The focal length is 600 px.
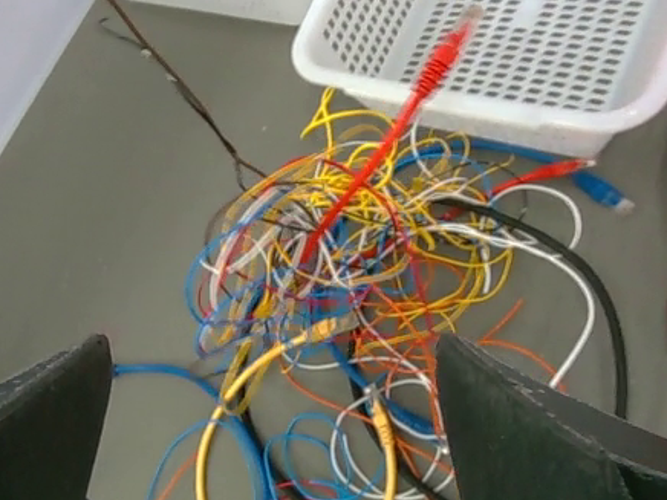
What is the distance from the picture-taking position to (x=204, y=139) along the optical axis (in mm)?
607

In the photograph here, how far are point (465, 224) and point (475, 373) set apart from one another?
358 mm

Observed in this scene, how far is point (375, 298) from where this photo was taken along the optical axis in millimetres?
475

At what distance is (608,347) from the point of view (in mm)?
414

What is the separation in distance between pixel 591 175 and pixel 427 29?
0.21 meters

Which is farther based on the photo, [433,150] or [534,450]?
[433,150]

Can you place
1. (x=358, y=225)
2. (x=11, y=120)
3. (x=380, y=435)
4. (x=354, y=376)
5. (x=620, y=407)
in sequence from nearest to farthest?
(x=620, y=407) → (x=380, y=435) → (x=354, y=376) → (x=358, y=225) → (x=11, y=120)

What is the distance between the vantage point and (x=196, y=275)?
54.5 cm

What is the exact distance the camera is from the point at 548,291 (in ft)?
1.45

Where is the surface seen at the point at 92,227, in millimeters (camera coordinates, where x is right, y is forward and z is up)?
(-253, 612, 24)

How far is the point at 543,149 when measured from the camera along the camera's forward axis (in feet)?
1.54

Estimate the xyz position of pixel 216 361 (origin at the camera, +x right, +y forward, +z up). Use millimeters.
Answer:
(-100, 503, -95)

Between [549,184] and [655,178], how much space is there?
0.07 m

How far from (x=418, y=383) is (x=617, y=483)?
37.6cm

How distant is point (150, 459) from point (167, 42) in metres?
0.46

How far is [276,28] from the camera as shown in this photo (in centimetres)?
63.6

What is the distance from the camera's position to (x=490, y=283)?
1.496ft

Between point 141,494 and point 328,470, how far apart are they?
16.5cm

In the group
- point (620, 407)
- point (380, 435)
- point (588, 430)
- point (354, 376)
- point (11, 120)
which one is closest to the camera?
point (588, 430)

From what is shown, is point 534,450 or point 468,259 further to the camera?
point 468,259

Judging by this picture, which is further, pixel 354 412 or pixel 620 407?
pixel 354 412

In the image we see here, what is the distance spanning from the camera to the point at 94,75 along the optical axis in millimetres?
707

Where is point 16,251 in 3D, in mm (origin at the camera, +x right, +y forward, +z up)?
(-351, 636, -2)
